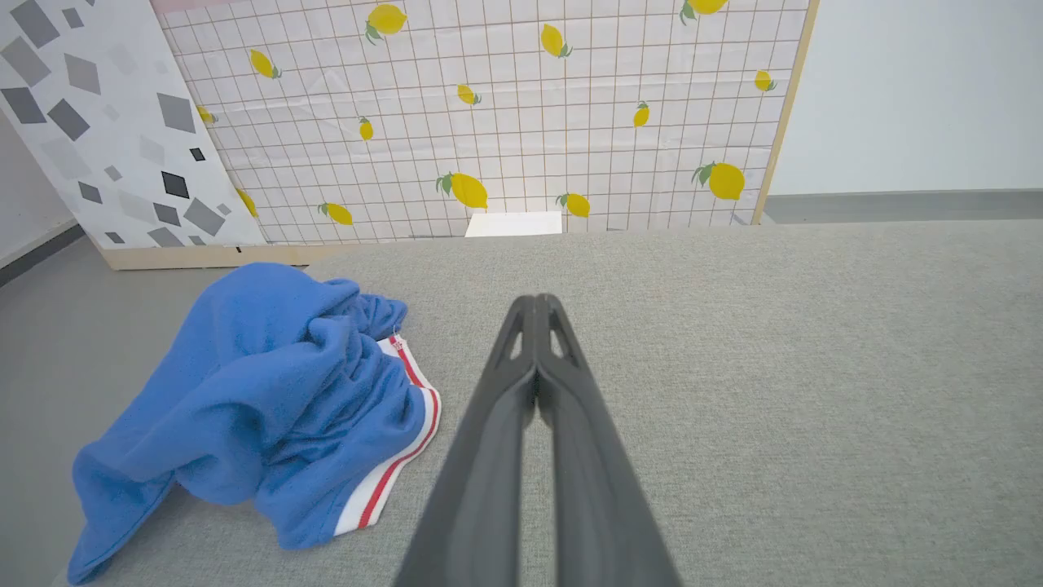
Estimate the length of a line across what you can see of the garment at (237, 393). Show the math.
Actual size ≈ 13.1 cm
Endpoints: (219, 279), (256, 507)
Size in the image = √((256 - 219)² + (507 - 279)²) = 231 px
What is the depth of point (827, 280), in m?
0.333
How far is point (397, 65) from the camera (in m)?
0.742
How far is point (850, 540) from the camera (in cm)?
17.7
